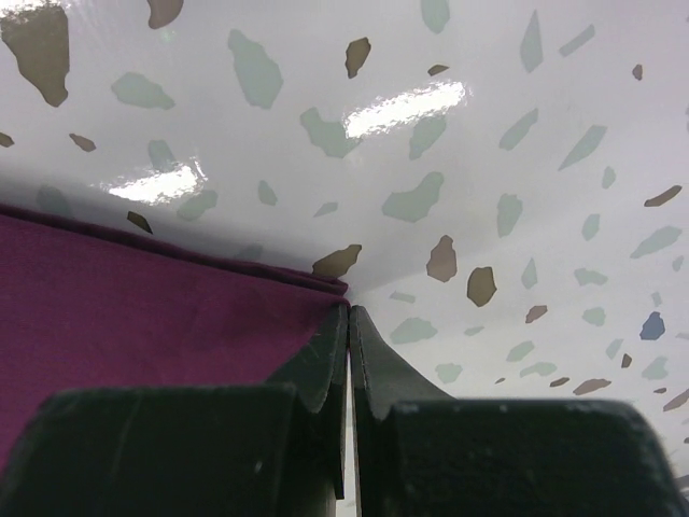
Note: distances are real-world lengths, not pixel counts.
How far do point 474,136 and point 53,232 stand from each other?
13.1cm

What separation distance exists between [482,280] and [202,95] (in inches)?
4.66

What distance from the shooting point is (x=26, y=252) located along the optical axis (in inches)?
4.97

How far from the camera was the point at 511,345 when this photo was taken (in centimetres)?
19.3

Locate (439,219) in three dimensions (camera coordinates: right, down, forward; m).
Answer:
(0.030, -0.016, 0.147)

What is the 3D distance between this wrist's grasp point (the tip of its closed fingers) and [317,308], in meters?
0.013

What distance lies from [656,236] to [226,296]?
0.559ft

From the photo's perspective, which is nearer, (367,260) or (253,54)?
(253,54)

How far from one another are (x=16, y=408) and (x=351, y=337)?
14.1 cm

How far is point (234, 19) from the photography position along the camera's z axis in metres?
0.103

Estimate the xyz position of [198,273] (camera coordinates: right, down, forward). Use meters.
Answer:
(-0.051, 0.003, 0.140)

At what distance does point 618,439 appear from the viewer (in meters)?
0.031

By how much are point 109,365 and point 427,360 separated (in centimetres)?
12.8

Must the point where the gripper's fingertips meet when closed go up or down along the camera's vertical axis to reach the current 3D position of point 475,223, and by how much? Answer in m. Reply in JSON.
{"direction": "up", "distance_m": 0.033}

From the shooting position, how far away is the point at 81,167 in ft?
0.382

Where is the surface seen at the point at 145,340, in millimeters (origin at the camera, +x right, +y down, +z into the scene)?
(-75, 27, 152)

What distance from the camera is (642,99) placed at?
0.135 m

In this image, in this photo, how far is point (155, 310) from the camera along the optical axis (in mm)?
146

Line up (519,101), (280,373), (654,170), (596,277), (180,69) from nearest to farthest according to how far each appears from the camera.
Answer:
(280,373) → (180,69) → (519,101) → (654,170) → (596,277)

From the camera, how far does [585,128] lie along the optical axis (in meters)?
0.137

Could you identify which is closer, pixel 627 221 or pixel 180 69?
pixel 180 69

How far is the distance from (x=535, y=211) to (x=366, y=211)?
0.063 metres

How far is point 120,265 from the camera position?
134 millimetres

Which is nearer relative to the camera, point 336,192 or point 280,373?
point 280,373

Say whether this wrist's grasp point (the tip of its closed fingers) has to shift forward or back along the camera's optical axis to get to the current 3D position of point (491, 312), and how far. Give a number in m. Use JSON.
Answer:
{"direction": "forward", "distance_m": 0.029}

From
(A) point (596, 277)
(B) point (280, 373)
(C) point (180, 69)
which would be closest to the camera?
(B) point (280, 373)

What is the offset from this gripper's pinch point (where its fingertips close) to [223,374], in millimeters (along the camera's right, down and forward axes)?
(-50, 25, 18)
